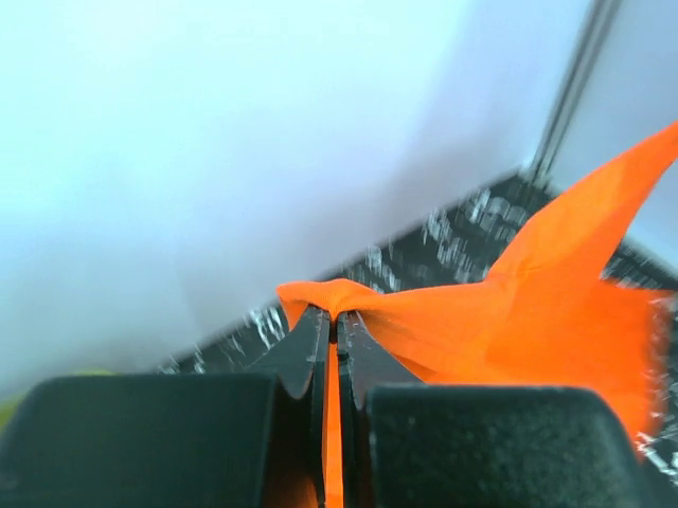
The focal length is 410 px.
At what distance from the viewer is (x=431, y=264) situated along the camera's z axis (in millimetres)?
717

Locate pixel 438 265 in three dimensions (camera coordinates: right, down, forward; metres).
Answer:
(0.169, 0.013, 0.716)

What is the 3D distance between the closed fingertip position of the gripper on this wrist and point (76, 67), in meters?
0.319

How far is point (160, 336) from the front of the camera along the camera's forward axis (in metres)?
0.585

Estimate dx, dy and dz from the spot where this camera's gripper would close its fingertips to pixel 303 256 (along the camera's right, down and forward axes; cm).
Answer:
(-5.6, -2.1, 49.8)

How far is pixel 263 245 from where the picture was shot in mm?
577

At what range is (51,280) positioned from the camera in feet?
1.416

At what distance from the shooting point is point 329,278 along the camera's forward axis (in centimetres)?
71.5

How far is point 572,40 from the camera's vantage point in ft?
2.168

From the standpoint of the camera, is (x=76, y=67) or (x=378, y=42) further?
(x=378, y=42)

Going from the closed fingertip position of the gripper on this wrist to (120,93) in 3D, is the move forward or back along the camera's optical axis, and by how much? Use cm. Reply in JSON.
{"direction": "forward", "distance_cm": 20.2}

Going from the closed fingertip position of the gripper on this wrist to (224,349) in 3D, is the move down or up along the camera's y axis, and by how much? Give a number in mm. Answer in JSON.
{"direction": "down", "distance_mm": 125}

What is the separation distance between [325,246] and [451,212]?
27.9 cm

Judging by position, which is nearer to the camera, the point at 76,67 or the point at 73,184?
the point at 76,67

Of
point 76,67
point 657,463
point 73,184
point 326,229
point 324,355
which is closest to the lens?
point 657,463

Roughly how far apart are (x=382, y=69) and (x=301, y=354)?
1.543 feet

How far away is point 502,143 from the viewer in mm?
750

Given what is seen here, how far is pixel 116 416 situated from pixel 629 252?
2.763 feet

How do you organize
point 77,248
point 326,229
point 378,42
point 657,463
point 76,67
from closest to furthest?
point 657,463 → point 76,67 → point 77,248 → point 378,42 → point 326,229

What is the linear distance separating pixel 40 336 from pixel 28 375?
0.226ft

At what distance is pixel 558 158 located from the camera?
0.824 metres

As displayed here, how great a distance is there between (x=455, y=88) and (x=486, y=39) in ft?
0.234

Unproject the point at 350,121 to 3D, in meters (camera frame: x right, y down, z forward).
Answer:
(0.012, -0.170, 0.514)

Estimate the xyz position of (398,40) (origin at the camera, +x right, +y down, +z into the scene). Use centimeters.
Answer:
(6.7, -25.1, 47.4)

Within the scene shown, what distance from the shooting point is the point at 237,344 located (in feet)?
2.132

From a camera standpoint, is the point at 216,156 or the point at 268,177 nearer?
the point at 216,156

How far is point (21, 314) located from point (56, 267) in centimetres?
7.2
